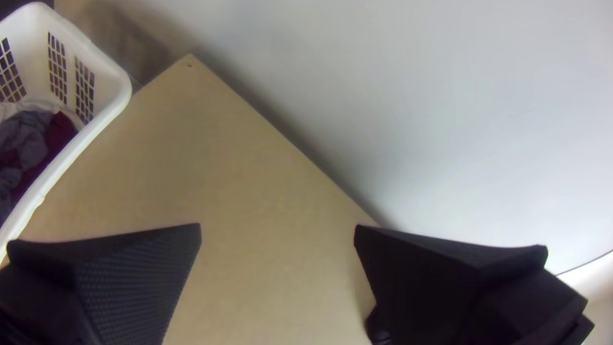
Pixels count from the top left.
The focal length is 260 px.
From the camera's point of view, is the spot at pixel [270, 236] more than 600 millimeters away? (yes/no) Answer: no
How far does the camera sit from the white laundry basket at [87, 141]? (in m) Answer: about 0.261 meters
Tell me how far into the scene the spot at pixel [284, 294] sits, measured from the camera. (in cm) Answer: about 40.9 centimeters
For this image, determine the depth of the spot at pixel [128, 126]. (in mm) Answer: about 324 millimeters
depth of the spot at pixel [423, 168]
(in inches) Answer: about 23.7 inches
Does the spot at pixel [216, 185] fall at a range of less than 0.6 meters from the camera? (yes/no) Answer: yes
